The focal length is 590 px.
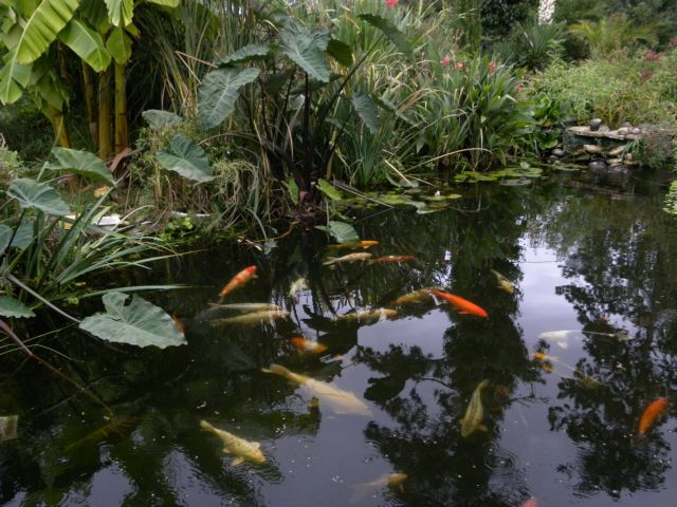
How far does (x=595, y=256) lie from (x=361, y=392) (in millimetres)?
2711

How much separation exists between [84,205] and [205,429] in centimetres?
281

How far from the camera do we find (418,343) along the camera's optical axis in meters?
3.05

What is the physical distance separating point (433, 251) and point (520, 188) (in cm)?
286

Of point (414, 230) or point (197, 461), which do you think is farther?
point (414, 230)

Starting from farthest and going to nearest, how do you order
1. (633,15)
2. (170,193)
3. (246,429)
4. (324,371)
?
(633,15) > (170,193) > (324,371) > (246,429)

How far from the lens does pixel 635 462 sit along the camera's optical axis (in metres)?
2.15

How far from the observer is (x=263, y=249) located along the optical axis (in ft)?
15.1

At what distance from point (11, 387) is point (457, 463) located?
6.46ft

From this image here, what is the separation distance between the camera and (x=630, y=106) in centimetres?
897

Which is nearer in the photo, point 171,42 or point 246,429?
point 246,429

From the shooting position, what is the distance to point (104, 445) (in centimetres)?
224

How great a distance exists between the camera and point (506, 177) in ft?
24.8

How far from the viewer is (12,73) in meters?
5.02

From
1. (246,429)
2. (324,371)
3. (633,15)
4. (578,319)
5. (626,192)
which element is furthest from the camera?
(633,15)

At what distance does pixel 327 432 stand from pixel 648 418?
131 centimetres

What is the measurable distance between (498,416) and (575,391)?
0.45 m

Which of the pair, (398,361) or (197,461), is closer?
(197,461)

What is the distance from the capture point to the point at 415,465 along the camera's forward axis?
2.14m

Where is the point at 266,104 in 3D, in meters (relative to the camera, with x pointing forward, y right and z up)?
(5.30, -0.65, 1.35)

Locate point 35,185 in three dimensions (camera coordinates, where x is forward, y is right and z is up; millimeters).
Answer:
(2994, -1543, 347)

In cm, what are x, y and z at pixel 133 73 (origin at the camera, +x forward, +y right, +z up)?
(614, -214, 188)

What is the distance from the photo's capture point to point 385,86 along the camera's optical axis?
22.3 feet
